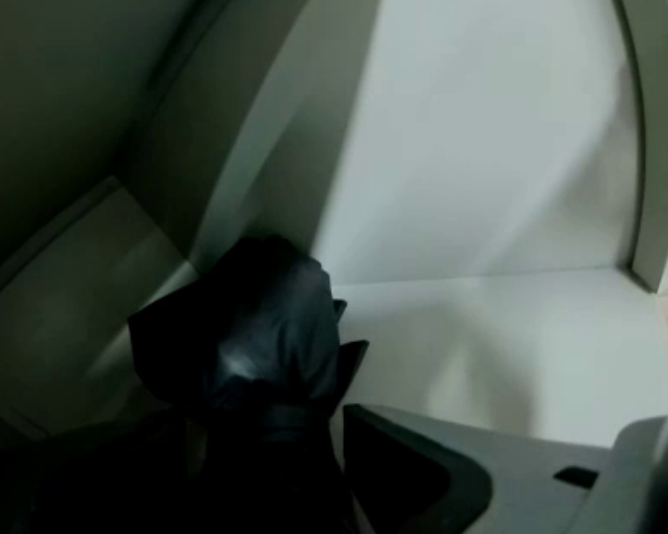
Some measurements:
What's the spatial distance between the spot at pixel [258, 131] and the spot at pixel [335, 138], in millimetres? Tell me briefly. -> 50 mm
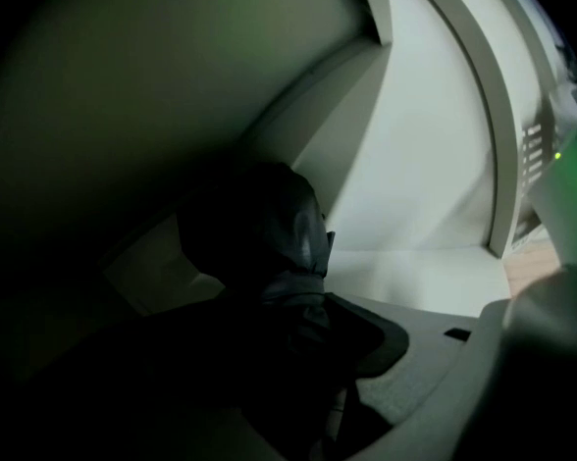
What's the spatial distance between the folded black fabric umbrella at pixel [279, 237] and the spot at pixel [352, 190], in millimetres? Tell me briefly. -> 103 mm
